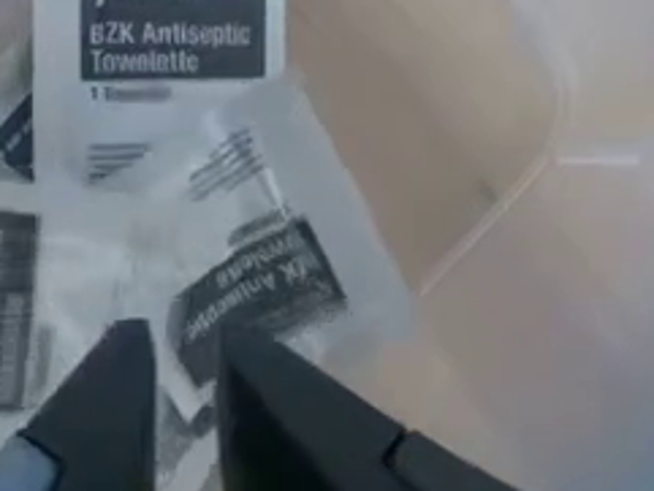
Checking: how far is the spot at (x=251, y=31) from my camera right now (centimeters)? Approximately 17.1 centimeters.
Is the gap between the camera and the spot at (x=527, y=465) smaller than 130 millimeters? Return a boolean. false
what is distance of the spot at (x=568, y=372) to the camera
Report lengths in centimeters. 23.1 centimeters, roughly.
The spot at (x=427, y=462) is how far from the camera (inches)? I'd say 2.9 inches.
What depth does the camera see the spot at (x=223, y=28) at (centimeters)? It's 16.9 centimeters away.
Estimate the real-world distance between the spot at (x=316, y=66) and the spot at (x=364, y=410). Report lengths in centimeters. Somewhere around 12.5 centimeters.
